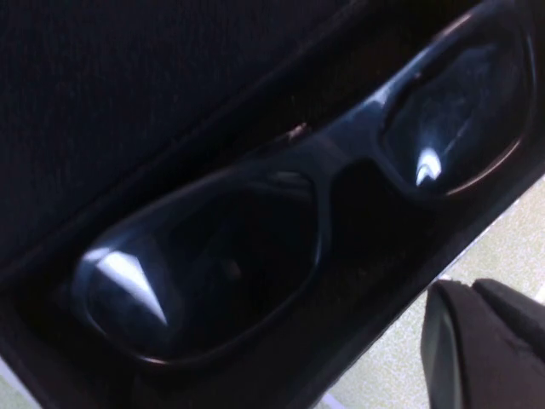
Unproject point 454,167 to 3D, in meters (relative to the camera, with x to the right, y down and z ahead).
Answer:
(0.041, -0.010, 0.115)

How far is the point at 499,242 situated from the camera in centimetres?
15.2

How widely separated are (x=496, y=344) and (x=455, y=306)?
0.53 inches

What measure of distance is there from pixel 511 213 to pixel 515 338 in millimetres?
77

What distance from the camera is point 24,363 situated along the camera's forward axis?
99 mm

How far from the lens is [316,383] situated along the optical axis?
0.329ft

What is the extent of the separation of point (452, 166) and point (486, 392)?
56mm

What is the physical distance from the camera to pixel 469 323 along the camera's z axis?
0.092 meters

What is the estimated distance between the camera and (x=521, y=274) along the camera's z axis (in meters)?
0.151

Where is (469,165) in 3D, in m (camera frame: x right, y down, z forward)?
(0.045, -0.010, 0.115)

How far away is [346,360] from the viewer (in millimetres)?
102

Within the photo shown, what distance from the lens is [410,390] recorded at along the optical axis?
0.141 m

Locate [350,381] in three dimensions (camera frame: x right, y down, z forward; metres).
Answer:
(0.022, 0.046, 0.139)

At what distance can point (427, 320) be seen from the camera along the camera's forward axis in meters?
0.111

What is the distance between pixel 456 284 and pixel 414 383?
44 millimetres

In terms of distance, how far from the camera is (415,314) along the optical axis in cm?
14.5
